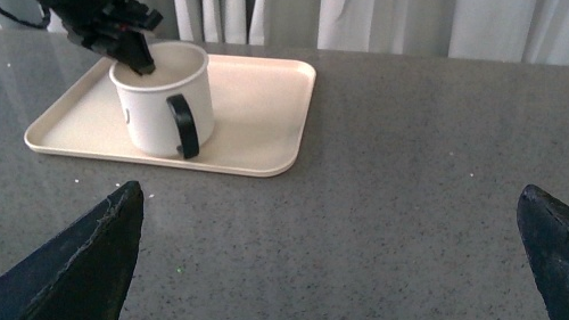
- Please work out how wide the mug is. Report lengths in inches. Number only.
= 3.3
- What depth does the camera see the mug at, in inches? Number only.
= 16.7
